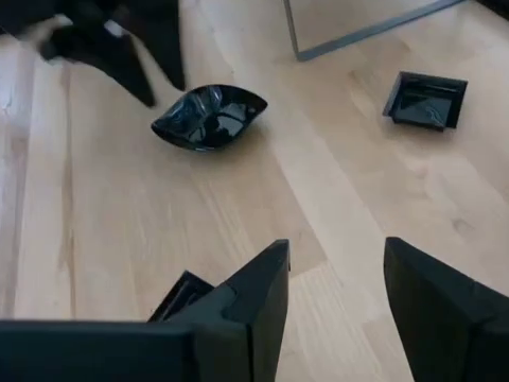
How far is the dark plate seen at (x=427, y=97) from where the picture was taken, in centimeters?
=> 31.5 centimeters
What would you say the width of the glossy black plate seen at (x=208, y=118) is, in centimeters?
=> 8.2 centimeters
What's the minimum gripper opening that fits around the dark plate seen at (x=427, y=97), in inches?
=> 2.4 inches
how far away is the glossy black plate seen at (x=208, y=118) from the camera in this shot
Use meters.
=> 0.321 meters
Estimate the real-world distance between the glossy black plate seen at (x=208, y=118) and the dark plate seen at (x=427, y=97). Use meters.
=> 0.204 meters
